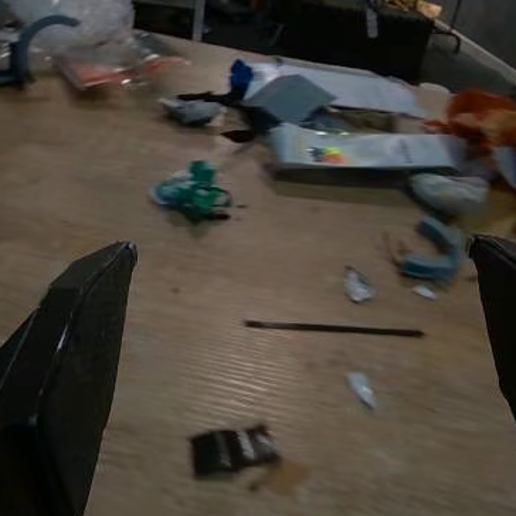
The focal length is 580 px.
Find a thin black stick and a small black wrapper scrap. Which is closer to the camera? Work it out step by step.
Thin black stick: at (333, 328), depth ~ 30.7 cm
Small black wrapper scrap: at (236, 447), depth ~ 23.6 cm
Depths: 23.6 < 30.7
Closer to the camera: small black wrapper scrap
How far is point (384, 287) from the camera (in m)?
0.344
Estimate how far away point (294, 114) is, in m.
0.500
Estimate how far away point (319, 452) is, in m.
0.239
